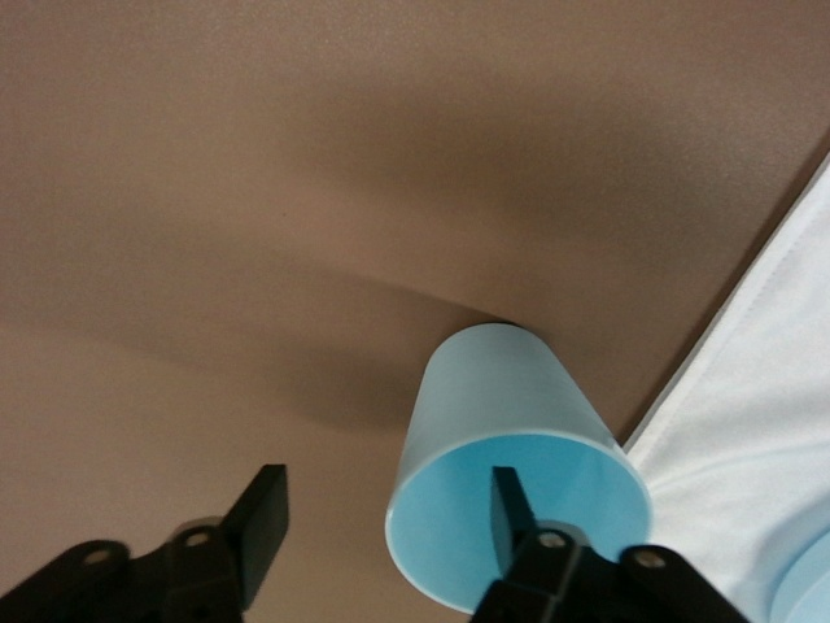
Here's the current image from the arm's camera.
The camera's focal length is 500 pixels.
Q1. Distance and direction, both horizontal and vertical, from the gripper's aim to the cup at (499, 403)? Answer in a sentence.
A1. Lining the jaws up with the cup at (499, 403) requires a translation of 3.3cm to the right and 4.0cm up.

